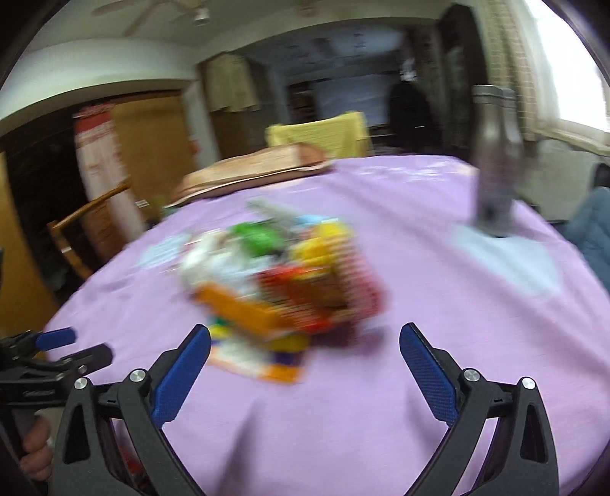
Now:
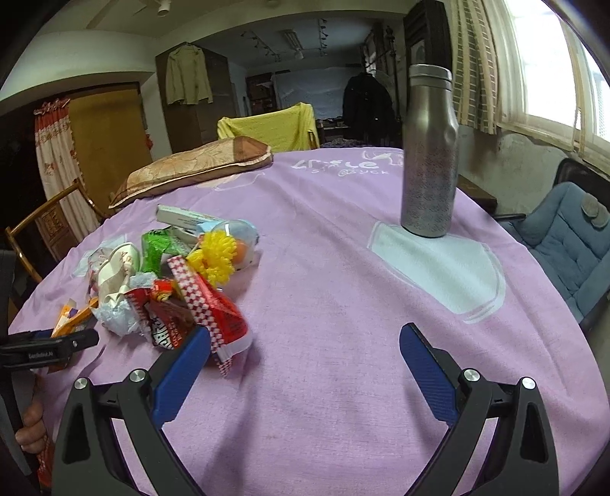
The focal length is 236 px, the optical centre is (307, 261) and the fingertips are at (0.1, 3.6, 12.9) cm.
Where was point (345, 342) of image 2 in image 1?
[453, 322]
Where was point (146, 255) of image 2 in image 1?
[240, 245]
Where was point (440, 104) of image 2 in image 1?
[501, 120]
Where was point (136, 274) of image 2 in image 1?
[237, 261]
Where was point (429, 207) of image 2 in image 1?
[496, 210]
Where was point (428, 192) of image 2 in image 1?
[496, 197]
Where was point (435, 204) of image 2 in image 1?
[500, 207]
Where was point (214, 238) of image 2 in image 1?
[326, 229]
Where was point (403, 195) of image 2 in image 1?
[473, 200]
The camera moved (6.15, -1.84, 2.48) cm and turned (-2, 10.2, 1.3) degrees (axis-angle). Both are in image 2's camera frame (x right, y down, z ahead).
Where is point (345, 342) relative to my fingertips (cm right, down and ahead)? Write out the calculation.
Match in image 1: (453, 322)
Lens distortion: too large to triangulate
Depth by eye ≈ 15.6 cm
Right of the camera ≈ 2.7 cm
Down from the camera ≈ 5.7 cm
From the fingertips = (right, down, depth) - fingertips = (2.7, 5.7, 15.6) - (0.1, 3.6, 12.9) = (2.6, 2.1, 2.7) cm
Would the fingertips close on that exact spot? no
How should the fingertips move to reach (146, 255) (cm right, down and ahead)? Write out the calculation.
Match in image 1: (240, 245)
Lens distortion: too large to triangulate
Depth by eye ≈ 21.2 cm
Right of the camera ≈ -17.4 cm
Down from the camera ≈ -0.6 cm
From the fingertips = (right, down, depth) - fingertips = (-17.4, -0.6, 21.2) - (0.1, 3.6, 12.9) = (-17.5, -4.2, 8.3) cm
Would the fingertips close on that exact spot? no
